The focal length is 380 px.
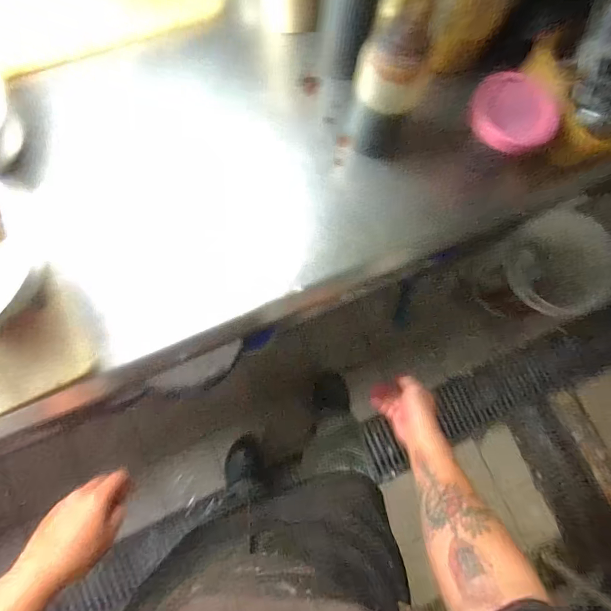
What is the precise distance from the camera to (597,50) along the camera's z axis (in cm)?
43.5

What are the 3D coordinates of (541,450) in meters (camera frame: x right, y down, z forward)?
(0.854, 0.525, 1.382)

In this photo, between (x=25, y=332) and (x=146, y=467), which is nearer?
(x=25, y=332)

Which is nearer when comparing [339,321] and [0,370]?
[0,370]

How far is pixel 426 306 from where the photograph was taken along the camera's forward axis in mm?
1382

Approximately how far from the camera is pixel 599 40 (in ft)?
1.43

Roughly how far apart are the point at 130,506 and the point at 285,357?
718 millimetres

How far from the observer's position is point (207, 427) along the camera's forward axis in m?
1.31

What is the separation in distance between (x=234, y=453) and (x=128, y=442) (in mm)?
370

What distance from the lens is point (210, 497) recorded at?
1257mm

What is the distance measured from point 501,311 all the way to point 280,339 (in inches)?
30.57

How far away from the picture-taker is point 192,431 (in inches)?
51.65

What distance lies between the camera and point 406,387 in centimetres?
62.5

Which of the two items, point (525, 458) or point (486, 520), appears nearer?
point (486, 520)

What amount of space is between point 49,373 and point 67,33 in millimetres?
423

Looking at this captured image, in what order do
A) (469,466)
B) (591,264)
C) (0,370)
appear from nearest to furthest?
(0,370) < (591,264) < (469,466)

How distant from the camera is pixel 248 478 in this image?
1.23 m

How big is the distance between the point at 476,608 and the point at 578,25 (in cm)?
62.8

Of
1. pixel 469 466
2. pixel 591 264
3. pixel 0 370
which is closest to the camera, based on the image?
pixel 0 370

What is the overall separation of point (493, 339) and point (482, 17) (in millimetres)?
1143

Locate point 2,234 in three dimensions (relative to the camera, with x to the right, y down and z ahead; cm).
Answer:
(-33.1, -7.7, 41.6)

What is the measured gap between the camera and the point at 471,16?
43.8 centimetres

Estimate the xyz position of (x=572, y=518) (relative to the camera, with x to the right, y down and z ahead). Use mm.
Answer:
(870, 693, 1242)
